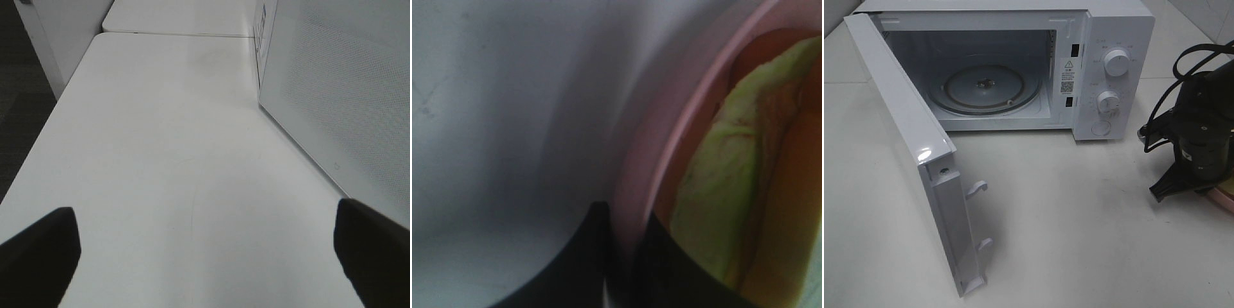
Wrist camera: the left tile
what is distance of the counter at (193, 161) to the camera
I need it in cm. 47.0
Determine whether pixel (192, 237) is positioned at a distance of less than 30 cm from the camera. No
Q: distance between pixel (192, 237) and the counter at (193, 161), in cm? 11.9
